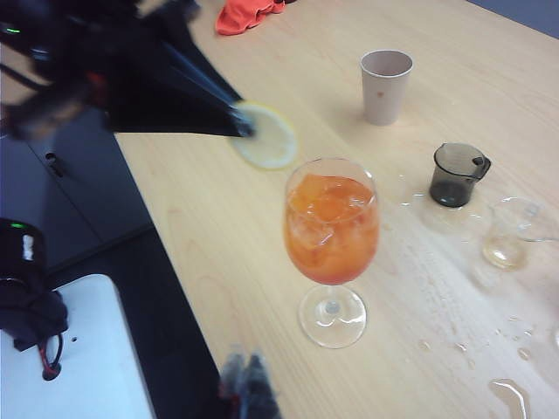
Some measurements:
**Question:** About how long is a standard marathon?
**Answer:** About 42 kilometres

**Question:** Please report the distance between the lens and point column 241, row 319. Use cm. A rough figure will do. Leave out the unit.
**Answer:** 44

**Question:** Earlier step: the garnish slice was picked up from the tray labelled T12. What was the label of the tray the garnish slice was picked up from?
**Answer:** The slice was picked up from the tray labelled T12.

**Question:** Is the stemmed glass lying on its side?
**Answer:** No, the stemmed glass is standing upright.

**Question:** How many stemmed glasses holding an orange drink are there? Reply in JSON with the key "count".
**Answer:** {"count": 1}

**Question:** Give the depth of the paper cup at column 384, row 85 relative to the camera. Use cm. A rough figure will do. Leave out the unit.
**Answer:** 57

**Question:** From the camera, how far is the goblet at column 331, row 229 in cm? A rough figure will do. Leave out the unit.
**Answer:** 28

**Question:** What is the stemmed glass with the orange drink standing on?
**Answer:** It is standing on a light wooden table.

**Question:** Which is nearest the camera out of point column 137, row 307 and point column 377, row 64?
**Answer:** point column 377, row 64

